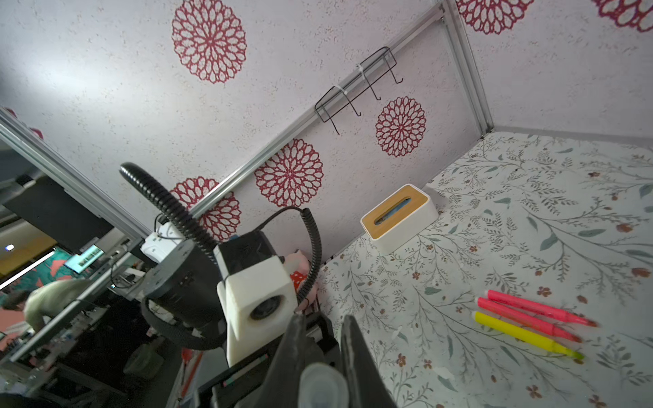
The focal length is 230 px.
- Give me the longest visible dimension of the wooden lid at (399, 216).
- Approximately 17.2 cm
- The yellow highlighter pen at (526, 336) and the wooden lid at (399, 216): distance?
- Approximately 31.6 cm
